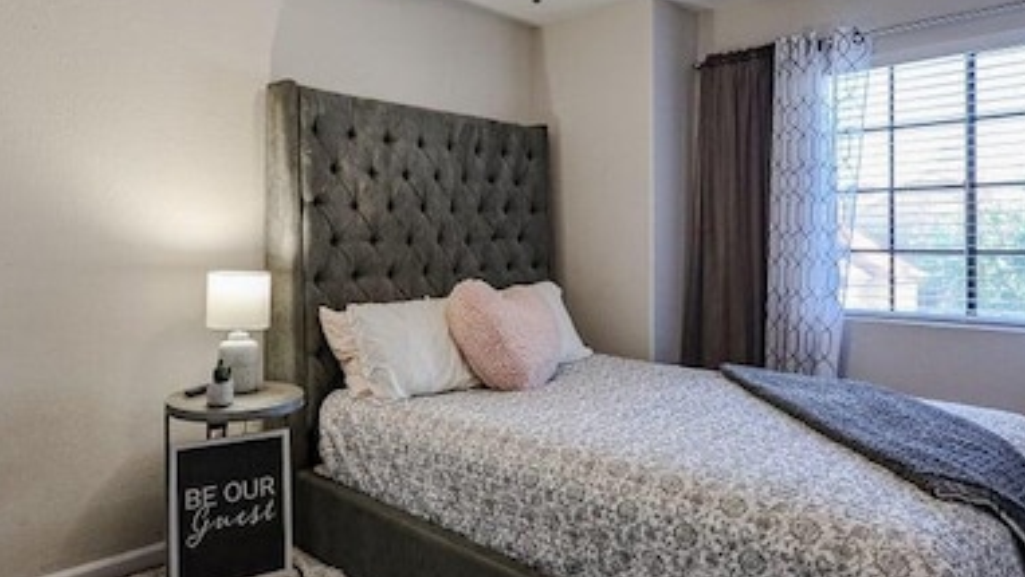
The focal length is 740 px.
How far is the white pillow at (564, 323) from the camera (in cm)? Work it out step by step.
Opposite edges: (544, 280), (578, 361)
Physical size ≈ 39.6 cm
Size in pixels = √((578 - 544)² + (361 - 280)²) = 88 px
Distance = focal length × physical size / size in pixels = 740 × 39.6 / 88 = 333.0 cm
